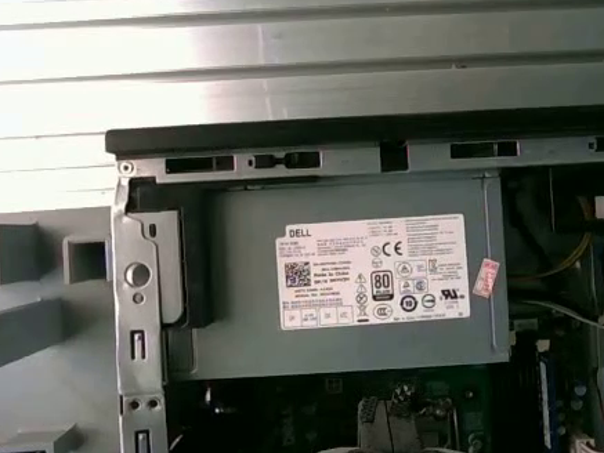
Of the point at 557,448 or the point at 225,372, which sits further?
the point at 557,448

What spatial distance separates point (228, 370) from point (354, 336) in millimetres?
53

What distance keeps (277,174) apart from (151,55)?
222 millimetres

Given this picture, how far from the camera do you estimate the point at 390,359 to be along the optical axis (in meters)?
0.222

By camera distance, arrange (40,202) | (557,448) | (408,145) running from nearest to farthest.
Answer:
(408,145)
(557,448)
(40,202)

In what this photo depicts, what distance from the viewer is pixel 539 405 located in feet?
1.114

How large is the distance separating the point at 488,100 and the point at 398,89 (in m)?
0.064

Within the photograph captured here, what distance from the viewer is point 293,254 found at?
22.4cm

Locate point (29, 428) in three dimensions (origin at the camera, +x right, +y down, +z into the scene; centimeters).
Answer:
(-18.3, 13.6, 38.9)

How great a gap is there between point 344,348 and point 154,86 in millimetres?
252

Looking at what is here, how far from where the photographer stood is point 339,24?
379mm

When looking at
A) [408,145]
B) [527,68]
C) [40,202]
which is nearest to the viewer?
[408,145]

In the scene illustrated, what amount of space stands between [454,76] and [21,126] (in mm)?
304

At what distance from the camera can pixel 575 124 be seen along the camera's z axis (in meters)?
0.205

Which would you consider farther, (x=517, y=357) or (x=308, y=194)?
(x=517, y=357)

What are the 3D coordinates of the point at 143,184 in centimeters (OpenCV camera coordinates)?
(-6.1, -1.7, 21.9)

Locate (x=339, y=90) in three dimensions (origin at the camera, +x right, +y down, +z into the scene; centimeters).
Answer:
(2.6, -9.5, 37.9)

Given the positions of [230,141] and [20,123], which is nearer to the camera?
[230,141]

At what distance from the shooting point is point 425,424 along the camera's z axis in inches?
14.03

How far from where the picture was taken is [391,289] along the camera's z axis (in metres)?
0.222

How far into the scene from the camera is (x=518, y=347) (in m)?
0.346

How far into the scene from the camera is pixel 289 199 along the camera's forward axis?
224 millimetres

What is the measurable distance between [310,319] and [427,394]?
0.174 meters
